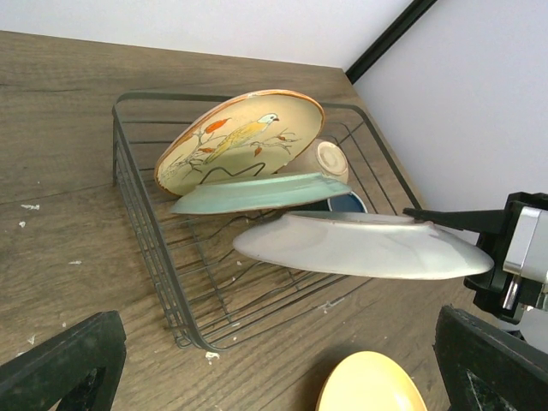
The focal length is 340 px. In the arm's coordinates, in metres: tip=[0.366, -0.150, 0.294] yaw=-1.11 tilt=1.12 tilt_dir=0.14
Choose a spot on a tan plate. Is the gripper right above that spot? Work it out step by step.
Tan plate: at (267, 126)
Going straight down, the gripper lands at: (109, 399)
Offset right in the picture ≈ 0.079 m
Offset up in the picture ≈ 0.265 m
Picture right, in the arm's axes = (cos(yaw), sin(yaw)) = (cos(-1.11), sin(-1.11)) = (0.445, -0.896)
Picture up, in the arm's axes = (-sin(yaw), cos(yaw)) = (0.896, 0.445)
Move = offset right × picture right + offset up × picture up = 0.079 × (0.445, -0.896) + 0.265 × (0.896, 0.445) = (0.273, 0.047) m
Target = tip + move = (0.366, -0.150) + (0.273, 0.047) = (0.639, -0.103) m
Length of the move = √(0.273² + 0.047²) = 0.277 m
Lined up (within 0.02 m)? 0.277 ≥ 0.02, so no
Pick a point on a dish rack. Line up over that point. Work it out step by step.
Dish rack: at (223, 299)
Going straight down, the gripper lands at: (109, 399)
Offset right in the picture ≈ 0.100 m
Offset up in the picture ≈ 0.108 m
Picture right, in the arm's axes = (cos(yaw), sin(yaw)) = (cos(-1.11), sin(-1.11)) = (0.445, -0.896)
Picture up, in the arm's axes = (-sin(yaw), cos(yaw)) = (0.896, 0.445)
Move = offset right × picture right + offset up × picture up = 0.100 × (0.445, -0.896) + 0.108 × (0.896, 0.445) = (0.141, -0.042) m
Target = tip + move = (0.366, -0.150) + (0.141, -0.042) = (0.507, -0.192) m
Length of the move = √(0.141² + (-0.042)²) = 0.147 m
Already lined up (within 0.02 m)? 0.147 ≥ 0.02, so no
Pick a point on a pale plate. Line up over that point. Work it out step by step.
Pale plate: at (362, 244)
Going straight down, the gripper lands at: (109, 399)
Offset right in the picture ≈ 0.096 m
Offset up in the picture ≈ 0.076 m
Picture right, in the arm's axes = (cos(yaw), sin(yaw)) = (cos(-1.11), sin(-1.11)) = (0.445, -0.896)
Picture up, in the arm's axes = (-sin(yaw), cos(yaw)) = (0.896, 0.445)
Move = offset right × picture right + offset up × picture up = 0.096 × (0.445, -0.896) + 0.076 × (0.896, 0.445) = (0.111, -0.052) m
Target = tip + move = (0.366, -0.150) + (0.111, -0.052) = (0.477, -0.202) m
Length of the move = √(0.111² + (-0.052)²) = 0.123 m
Already lined up (within 0.02 m)? 0.123 ≥ 0.02, so no
